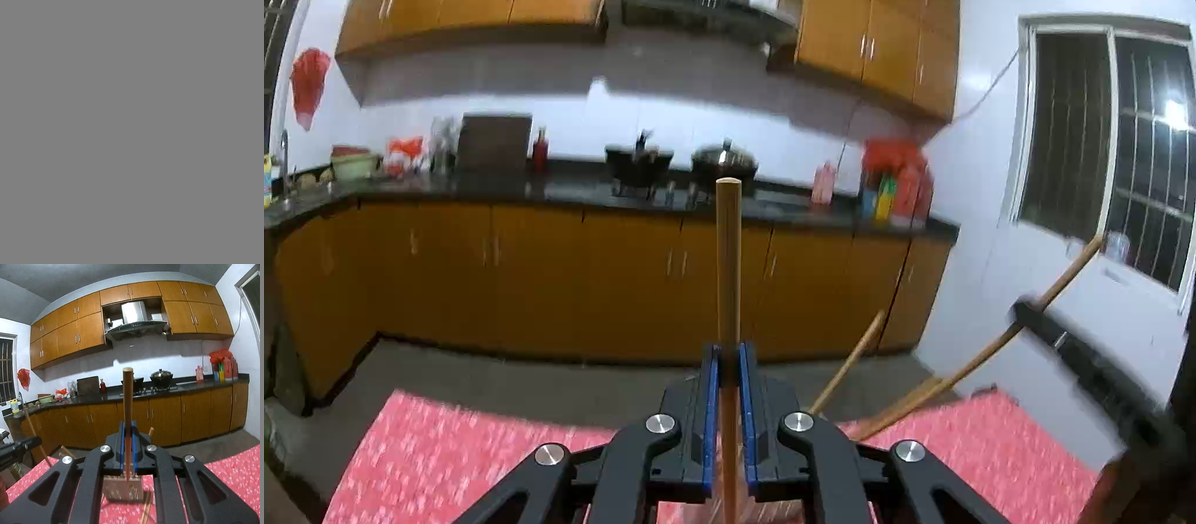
1. quick q: the stove seen at (x=148, y=391) farther from cam than the holder seen at (x=123, y=488)? (yes/no)
Yes
2. Depth of the surface at (x=189, y=437) from the viewer (feet)? Roughly is fine.
5
3. Estimate the distance between the camera and the surface at (x=149, y=410). Answer in feet. Roughly is fine.
5
4. What's the z-distance of the surface at (x=162, y=405) from the camera (feet)? Roughly is fine.
4
5. How far away does the surface at (x=228, y=437) sit from the point where this was shot (feet)? Roughly is fine.
4
6. In the actual world, the stove seen at (x=148, y=391) is how far from the holder seen at (x=123, y=488) (feet)? Roughly is fine.
4
7. Compute the depth of the surface at (x=174, y=429) in camera coordinates. Answer in feet. Roughly is fine.
5
8. At what distance from the camera does the surface at (x=82, y=384) appear (feet)? Roughly is fine.
7
